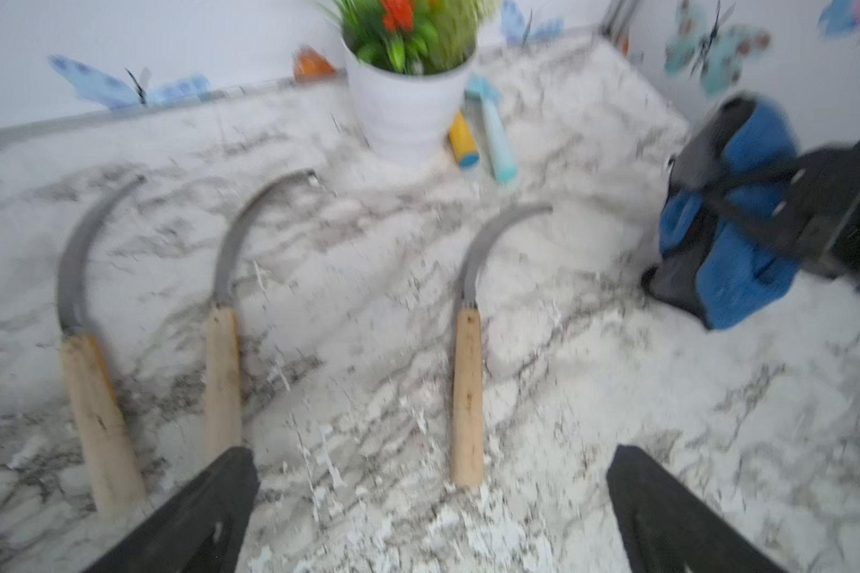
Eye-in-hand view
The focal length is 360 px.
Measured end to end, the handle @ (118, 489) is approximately 12 centimetres.
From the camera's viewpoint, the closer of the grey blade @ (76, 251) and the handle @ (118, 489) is the handle.
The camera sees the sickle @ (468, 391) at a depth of 28 centimetres.
